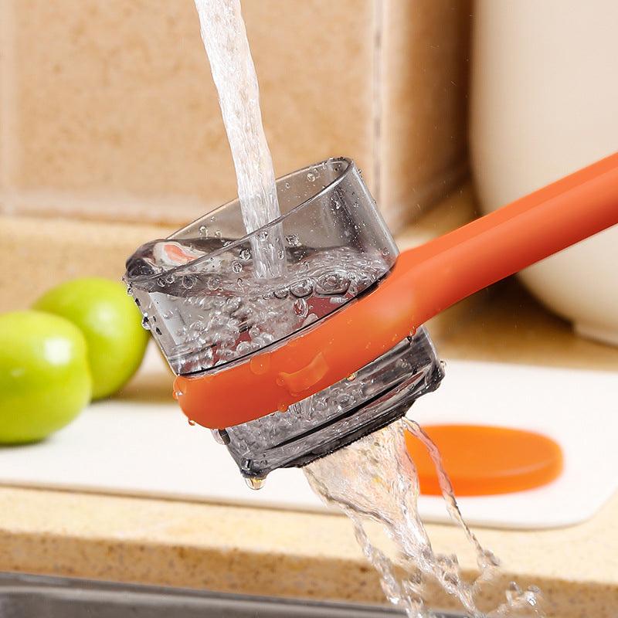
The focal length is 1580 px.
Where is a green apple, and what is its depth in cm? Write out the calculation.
Position in the image: (102, 328)
Endpoints: (74, 279), (130, 378)
Apparent span = sqrt((130 - 74)^2 + (378 - 279)^2) = 114 px
Real span: about 5.0 cm
Depth = focal length * real span / apparent span = 1580 * 5.0 / 114 = 69.3 cm
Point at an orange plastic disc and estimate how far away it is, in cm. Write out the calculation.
Position in the image: (486, 459)
Endpoints: (410, 456), (561, 462)
Apparent span = sqrt((561 - 410)^2 + (462 - 456)^2) = 151 px
Real span: about 6.0 cm
Depth = focal length * real span / apparent span = 1580 * 6.0 / 151 = 62.8 cm
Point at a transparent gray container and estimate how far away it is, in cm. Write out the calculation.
Position in the image: (277, 302)
Endpoints: (217, 209), (365, 434)
Apparent span = sqrt((365 - 217)^2 + (434 - 209)^2) = 269 px
Real span: about 7.7 cm
Depth = focal length * real span / apparent span = 1580 * 7.7 / 269 = 45.2 cm
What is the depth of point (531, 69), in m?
0.741
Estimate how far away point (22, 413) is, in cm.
63.9
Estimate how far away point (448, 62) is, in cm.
80.7
